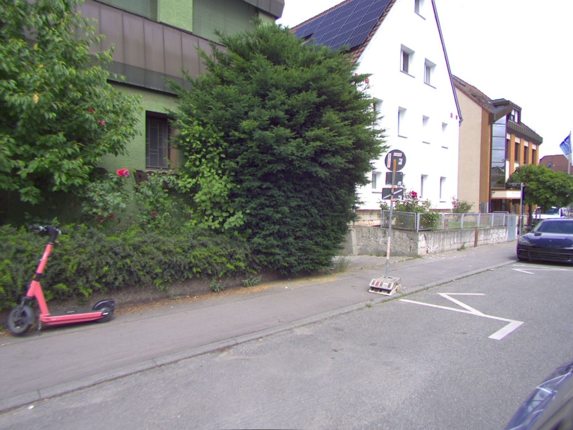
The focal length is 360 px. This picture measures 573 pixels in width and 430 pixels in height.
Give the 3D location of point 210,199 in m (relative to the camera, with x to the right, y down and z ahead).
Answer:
(-1.30, -0.25, 5.95)

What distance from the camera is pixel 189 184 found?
605cm

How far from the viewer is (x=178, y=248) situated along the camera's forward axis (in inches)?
221

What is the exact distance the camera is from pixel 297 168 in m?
6.50

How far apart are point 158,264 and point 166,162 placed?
13.6 feet

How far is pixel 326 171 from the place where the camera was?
21.9 feet

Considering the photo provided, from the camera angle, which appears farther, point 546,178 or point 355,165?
point 546,178

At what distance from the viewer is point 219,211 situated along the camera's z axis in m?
6.51

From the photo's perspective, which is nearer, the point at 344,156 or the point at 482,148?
the point at 344,156

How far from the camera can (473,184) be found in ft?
82.2

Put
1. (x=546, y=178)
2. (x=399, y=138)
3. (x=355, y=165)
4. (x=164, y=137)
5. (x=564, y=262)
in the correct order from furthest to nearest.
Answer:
(x=546, y=178)
(x=399, y=138)
(x=564, y=262)
(x=164, y=137)
(x=355, y=165)

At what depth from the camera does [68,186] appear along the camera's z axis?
5050 millimetres

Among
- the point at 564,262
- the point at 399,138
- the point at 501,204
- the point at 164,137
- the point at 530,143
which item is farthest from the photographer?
the point at 530,143

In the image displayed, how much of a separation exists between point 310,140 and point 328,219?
1.84 m

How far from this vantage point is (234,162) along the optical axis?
21.7ft

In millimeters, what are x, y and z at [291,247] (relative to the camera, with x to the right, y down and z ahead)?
(87, 618, 7018)

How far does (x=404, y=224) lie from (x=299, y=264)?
668cm

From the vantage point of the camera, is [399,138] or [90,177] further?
[399,138]

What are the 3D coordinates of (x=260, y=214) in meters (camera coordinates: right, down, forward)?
(-0.50, -0.01, 6.64)

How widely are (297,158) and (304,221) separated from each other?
1.38m

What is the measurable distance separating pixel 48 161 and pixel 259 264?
391cm

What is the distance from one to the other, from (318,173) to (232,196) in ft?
5.51

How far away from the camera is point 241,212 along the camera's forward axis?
21.1 feet
